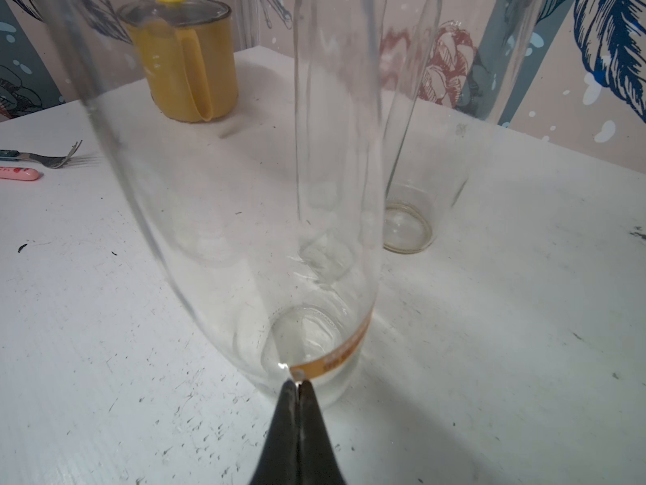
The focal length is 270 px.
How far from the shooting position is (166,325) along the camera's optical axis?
0.690 ft

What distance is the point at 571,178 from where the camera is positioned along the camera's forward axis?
0.387 m

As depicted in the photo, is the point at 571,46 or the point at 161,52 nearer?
the point at 161,52

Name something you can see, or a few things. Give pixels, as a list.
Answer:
- orange label [347, 348]

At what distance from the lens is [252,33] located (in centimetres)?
69.4

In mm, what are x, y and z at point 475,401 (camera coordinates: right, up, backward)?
(104, -102, -200)

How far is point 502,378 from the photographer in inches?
8.37

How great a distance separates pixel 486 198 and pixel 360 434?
29.1cm

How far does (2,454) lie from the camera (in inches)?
5.89

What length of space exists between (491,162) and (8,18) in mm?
771

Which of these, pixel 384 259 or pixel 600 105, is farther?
pixel 600 105

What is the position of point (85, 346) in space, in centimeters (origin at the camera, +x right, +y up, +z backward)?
(-18.3, -7.5, -19.3)

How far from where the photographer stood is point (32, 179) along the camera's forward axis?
0.303m

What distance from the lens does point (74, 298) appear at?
0.709 feet

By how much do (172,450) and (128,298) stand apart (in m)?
0.122

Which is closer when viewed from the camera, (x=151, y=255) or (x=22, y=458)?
(x=22, y=458)

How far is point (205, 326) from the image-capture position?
213 millimetres

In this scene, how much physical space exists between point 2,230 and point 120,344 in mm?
206
